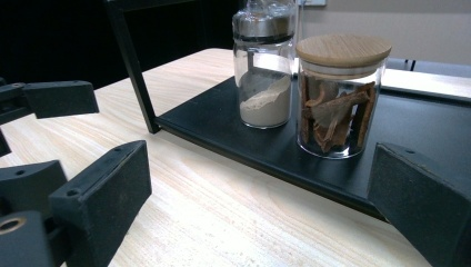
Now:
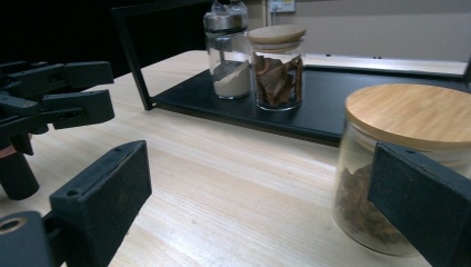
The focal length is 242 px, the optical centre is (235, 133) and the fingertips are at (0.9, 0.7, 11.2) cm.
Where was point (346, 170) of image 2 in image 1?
out of view
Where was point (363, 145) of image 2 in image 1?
out of view
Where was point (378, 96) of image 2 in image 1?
out of view
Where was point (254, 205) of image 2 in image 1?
out of view
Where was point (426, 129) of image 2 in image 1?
out of view
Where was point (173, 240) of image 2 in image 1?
out of view
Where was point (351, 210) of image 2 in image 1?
out of view
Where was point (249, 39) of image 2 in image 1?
[298, 54]
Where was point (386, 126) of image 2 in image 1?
out of view
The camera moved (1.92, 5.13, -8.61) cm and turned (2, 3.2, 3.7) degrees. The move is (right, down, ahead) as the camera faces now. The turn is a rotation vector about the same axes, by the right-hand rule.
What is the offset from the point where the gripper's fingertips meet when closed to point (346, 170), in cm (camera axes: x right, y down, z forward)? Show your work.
Match in image 1: out of view, so can't triangulate
Depth by eye: about 14.2 cm
Right of the camera = (x - centre x) * depth / focal length = (346 - 235) * 14.2 / 242 = 6.5 cm
Down from the camera = (y - centre y) * depth / focal length = (170 - 133) * 14.2 / 242 = 2.2 cm
Offset = (right, down, depth) - fingertips = (6.5, 2.2, 14.2) - (0.9, 0.7, 11.2) = (5.6, 1.5, 3.0) cm
Between the fingers? no
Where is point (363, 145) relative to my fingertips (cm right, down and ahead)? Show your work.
Match in image 1: out of view, so can't triangulate
Depth by eye: about 12.2 cm
Right of the camera = (x - centre x) * depth / focal length = (363 - 235) * 12.2 / 242 = 6.5 cm
Down from the camera = (y - centre y) * depth / focal length = (145 - 133) * 12.2 / 242 = 0.6 cm
Offset = (right, down, depth) - fingertips = (6.5, 0.6, 12.2) - (0.9, 0.7, 11.2) = (5.6, -0.1, 1.0) cm
Between the fingers? no
